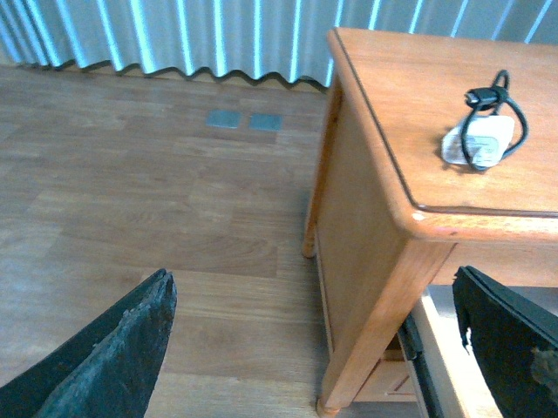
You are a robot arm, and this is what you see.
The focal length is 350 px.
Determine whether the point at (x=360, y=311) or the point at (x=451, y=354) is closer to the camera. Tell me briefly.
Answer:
The point at (x=451, y=354).
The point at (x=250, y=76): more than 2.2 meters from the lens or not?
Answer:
nope
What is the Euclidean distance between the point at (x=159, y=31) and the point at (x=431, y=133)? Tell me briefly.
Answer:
Best guess: 1.562 meters.
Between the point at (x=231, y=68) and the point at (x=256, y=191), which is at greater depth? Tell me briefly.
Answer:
The point at (x=231, y=68) sits farther back.
